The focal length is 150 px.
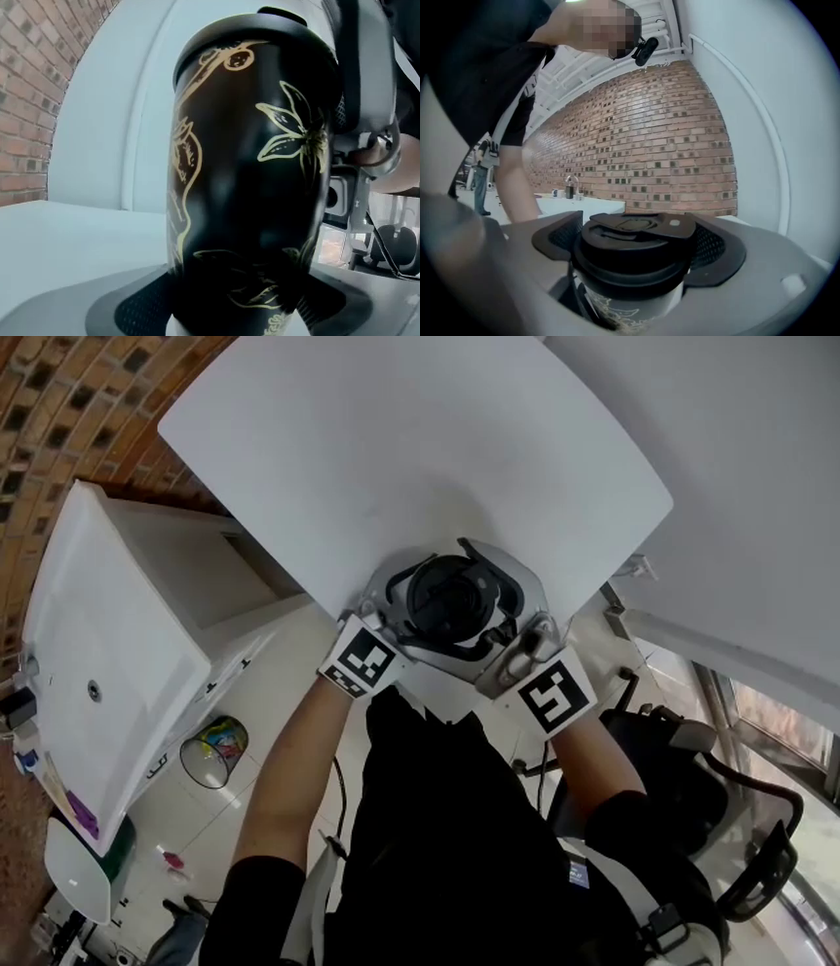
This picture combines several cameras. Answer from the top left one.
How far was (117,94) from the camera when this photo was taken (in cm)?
54.6

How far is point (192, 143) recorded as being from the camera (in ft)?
0.225

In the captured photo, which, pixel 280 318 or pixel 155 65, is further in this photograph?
pixel 155 65

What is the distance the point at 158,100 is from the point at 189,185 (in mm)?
608

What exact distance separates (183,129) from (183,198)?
34 millimetres

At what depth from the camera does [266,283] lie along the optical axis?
5.3 cm

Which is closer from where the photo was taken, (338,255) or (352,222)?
(352,222)

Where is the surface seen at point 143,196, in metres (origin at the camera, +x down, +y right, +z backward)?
(0.100, -0.251, -0.532)

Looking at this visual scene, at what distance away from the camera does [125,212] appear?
46.4 cm

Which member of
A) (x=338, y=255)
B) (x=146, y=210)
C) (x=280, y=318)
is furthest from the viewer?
(x=338, y=255)

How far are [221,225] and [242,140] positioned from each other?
0.118ft

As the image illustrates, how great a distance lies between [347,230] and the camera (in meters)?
0.070

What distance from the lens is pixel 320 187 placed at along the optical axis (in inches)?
2.32

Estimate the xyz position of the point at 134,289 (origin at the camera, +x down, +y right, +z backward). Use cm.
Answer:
(6.1, -4.3, -5.9)

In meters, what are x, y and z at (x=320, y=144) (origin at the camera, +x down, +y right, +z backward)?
(-0.013, 0.051, -0.058)

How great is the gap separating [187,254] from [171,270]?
0.028 metres

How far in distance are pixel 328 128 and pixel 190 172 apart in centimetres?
7.2

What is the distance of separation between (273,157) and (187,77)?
0.207 ft

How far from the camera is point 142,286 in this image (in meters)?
0.063

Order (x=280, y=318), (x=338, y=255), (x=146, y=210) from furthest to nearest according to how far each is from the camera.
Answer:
(x=338, y=255)
(x=146, y=210)
(x=280, y=318)

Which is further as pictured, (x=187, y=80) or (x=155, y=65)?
(x=155, y=65)

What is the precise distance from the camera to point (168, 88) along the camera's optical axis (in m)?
0.579

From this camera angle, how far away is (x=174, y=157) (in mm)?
78
